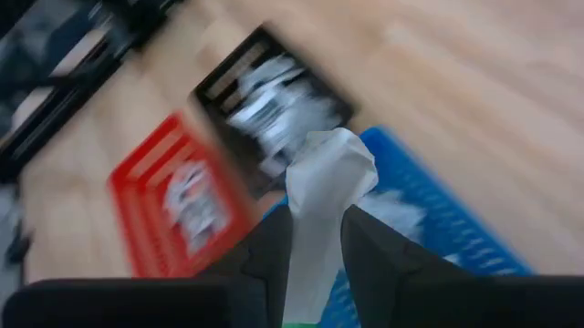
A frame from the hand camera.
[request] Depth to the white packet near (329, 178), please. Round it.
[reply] 11 centimetres.
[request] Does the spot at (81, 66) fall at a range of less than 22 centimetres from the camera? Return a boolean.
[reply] False
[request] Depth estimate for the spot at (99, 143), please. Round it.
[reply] 46 centimetres.
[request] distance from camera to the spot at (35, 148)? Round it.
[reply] 54 centimetres.
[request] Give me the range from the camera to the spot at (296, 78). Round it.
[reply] 29 centimetres.
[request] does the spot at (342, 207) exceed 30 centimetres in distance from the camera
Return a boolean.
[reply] False
